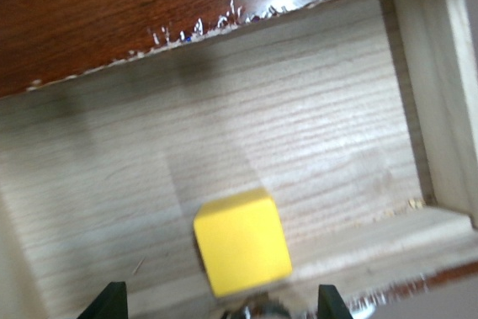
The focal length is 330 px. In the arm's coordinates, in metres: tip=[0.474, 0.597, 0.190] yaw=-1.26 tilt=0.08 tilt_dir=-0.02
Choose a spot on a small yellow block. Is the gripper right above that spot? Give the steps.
Small yellow block: pixel (238, 227)
Where the gripper would land: (227, 272)
Offset right in the image ≈ 0.007 m
Offset up in the image ≈ 0.027 m
Image right, in the arm's axes = (cos(yaw), sin(yaw)) = (cos(-1.26), sin(-1.26)) = (0.306, -0.952)
Image up, in the arm's axes = (-sin(yaw), cos(yaw)) = (0.952, 0.306)
Move = offset right × image right + offset up × image up = 0.007 × (0.306, -0.952) + 0.027 × (0.952, 0.306) = (0.028, 0.002) m
Target = tip + move = (0.474, 0.597) + (0.028, 0.002) = (0.502, 0.599) m
Length of the move = √(0.028² + 0.002²) = 0.028 m
Lined up (within 0.02 m)? 0.028 ≥ 0.02, so no
